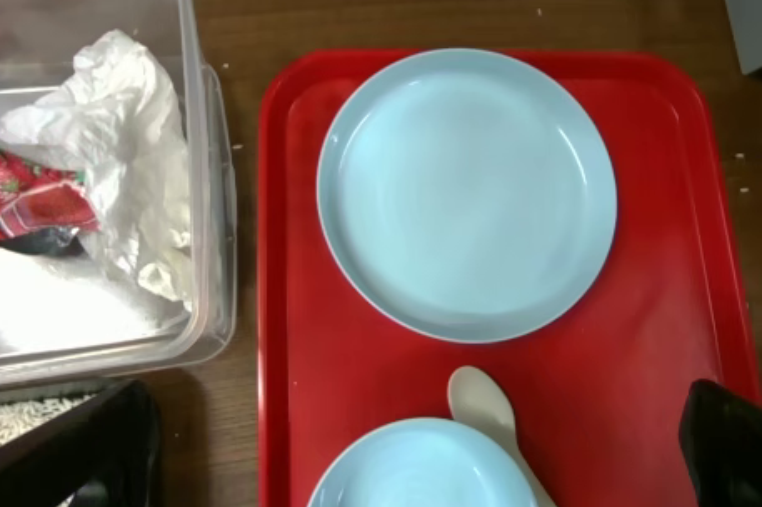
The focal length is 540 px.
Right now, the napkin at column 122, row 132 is 0.23 m from the gripper tips.
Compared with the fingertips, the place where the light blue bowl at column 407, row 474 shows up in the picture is lower.
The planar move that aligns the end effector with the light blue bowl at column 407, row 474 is 0.01 m left and 0.19 m down.
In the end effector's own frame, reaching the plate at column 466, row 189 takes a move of 0.03 m right, 0.06 m down and 0.25 m forward.
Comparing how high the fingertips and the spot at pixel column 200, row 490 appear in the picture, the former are higher.
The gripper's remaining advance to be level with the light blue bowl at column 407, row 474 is 0.13 m.
